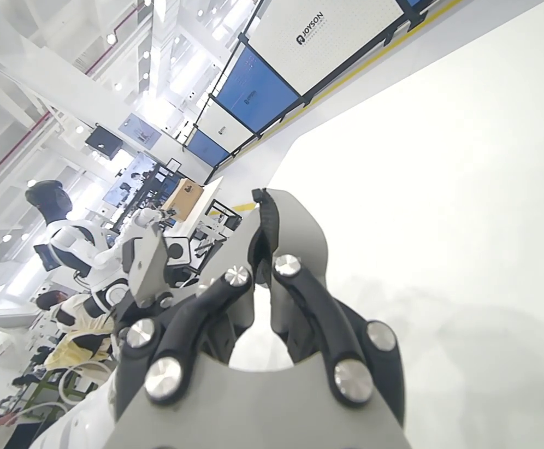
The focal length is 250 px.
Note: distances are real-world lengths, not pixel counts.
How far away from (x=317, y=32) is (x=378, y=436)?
292.6 centimetres

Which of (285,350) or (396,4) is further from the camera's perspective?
(396,4)

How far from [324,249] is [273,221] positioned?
24mm

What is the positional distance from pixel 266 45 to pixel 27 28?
10.592ft

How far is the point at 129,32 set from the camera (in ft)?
13.402

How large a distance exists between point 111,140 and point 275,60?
313.7cm

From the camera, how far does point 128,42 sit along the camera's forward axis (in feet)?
13.512

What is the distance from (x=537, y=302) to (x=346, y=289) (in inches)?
6.26

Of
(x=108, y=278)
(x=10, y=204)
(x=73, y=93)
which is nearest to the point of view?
(x=108, y=278)

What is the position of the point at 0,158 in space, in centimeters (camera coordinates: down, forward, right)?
(-108.5, 403.9, -437.4)

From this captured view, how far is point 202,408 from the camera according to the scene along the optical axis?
0.191 feet

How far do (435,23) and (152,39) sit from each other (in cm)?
493.0

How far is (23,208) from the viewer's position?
470.8cm

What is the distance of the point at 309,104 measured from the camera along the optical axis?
2969 mm

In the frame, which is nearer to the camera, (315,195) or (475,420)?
(475,420)

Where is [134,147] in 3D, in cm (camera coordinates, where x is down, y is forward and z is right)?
(-137.2, 429.2, -242.6)

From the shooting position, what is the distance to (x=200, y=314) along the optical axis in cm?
7.5

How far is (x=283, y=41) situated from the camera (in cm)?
242.7

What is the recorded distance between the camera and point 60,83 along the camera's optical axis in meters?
3.308

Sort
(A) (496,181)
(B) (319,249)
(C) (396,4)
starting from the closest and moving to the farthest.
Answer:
1. (B) (319,249)
2. (A) (496,181)
3. (C) (396,4)

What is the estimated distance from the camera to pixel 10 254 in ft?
15.690

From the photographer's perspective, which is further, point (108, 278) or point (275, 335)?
point (108, 278)

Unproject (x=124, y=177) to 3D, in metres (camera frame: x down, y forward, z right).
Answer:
(-0.846, 4.357, -2.598)
